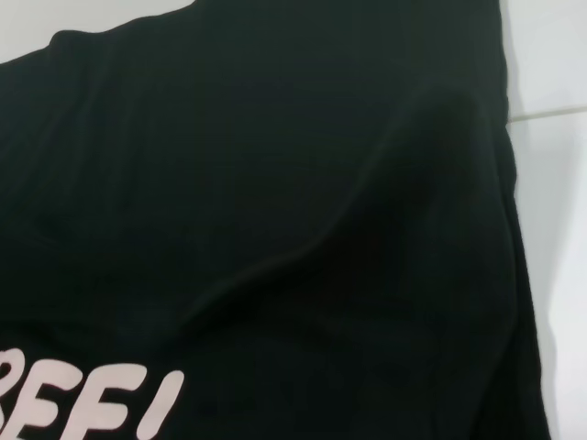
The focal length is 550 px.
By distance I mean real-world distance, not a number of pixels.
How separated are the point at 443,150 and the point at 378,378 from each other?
0.433ft

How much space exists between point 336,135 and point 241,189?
68 mm

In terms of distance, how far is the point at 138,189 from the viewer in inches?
15.00

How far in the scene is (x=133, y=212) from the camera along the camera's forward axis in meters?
0.368

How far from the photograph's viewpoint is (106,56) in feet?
1.708

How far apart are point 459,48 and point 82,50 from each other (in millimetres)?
371

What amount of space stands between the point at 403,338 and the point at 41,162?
33.3 centimetres

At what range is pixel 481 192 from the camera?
0.284 m

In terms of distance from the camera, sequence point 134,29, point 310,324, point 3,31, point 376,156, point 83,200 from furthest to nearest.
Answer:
point 3,31, point 134,29, point 83,200, point 376,156, point 310,324

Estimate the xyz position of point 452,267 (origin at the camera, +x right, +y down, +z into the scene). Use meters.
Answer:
(0.073, 0.022, 0.266)

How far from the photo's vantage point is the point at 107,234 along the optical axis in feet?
1.190

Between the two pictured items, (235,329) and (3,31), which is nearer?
(235,329)

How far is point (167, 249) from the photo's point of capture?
13.19 inches

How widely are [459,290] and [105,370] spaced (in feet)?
0.602

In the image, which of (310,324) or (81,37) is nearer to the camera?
(310,324)

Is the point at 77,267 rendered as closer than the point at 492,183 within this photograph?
No

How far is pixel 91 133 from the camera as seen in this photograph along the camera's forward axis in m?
0.446

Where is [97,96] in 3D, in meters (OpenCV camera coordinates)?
(-0.173, -0.107, 0.480)

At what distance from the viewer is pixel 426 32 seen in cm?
37.7

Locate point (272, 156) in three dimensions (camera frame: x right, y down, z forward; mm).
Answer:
(-17, -42, 353)

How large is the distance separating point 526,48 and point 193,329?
0.254m

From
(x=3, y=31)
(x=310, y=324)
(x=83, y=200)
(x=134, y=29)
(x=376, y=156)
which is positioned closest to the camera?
(x=310, y=324)

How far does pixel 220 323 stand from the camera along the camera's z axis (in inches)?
11.26
